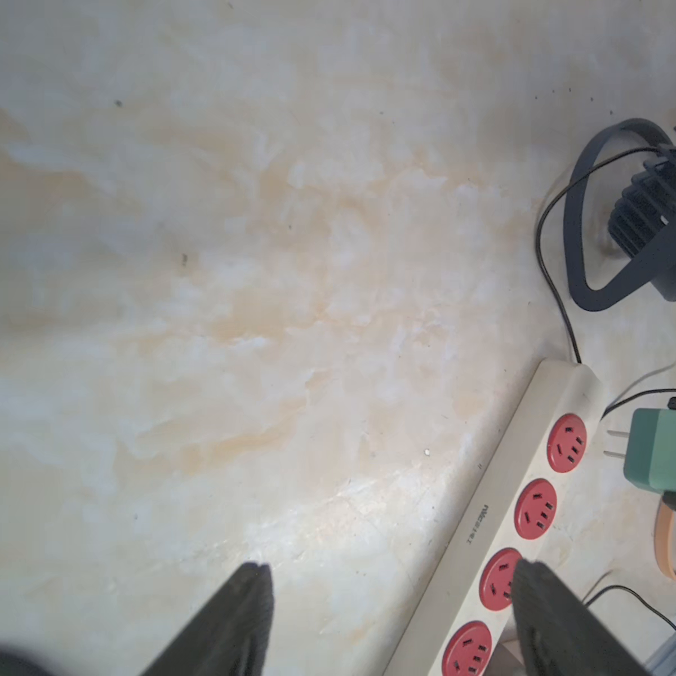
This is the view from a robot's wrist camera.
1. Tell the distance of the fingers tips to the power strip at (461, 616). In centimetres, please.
15.7cm.
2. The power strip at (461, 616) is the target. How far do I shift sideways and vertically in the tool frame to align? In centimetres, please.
Right by 4.7cm and down by 13.4cm.
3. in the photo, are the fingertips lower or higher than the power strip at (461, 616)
Higher.
